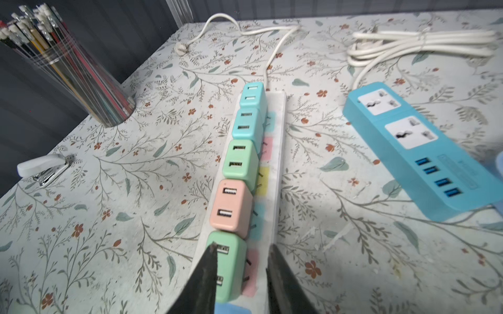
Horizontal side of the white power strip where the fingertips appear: left
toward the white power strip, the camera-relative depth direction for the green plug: farther
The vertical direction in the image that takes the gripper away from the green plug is up.
